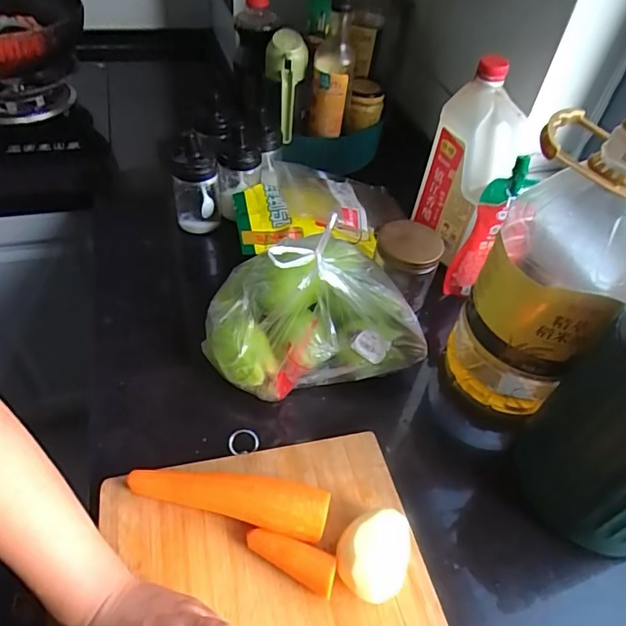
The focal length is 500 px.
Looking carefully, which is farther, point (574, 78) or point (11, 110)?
point (11, 110)

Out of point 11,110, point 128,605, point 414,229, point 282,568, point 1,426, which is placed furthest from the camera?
point 11,110

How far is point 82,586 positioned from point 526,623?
371mm

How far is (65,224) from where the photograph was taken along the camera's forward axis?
0.800 m

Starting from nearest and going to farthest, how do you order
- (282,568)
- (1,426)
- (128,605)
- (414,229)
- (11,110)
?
(1,426)
(128,605)
(282,568)
(414,229)
(11,110)

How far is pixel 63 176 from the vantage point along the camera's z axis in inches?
30.32

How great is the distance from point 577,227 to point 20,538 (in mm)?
487

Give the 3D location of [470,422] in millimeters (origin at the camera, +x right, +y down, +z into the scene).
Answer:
(196, 137, 622)

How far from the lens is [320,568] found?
0.407 meters

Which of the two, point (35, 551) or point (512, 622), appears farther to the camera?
point (512, 622)

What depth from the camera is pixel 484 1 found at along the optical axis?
36.30 inches

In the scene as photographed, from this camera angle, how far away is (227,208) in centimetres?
72.8

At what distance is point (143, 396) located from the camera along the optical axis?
0.555 m

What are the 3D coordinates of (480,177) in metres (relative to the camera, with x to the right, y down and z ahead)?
(0.223, -0.181, 0.666)

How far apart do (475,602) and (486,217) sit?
1.404 ft

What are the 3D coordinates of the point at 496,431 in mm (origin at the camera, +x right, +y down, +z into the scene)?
(225, 146, 612)

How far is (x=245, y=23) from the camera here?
798 mm

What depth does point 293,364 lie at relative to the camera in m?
0.510

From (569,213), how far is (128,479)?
454mm

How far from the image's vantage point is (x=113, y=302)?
598 millimetres

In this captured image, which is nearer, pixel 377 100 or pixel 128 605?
pixel 128 605

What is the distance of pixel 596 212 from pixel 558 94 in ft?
1.174

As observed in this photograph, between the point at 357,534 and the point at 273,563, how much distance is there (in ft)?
0.248
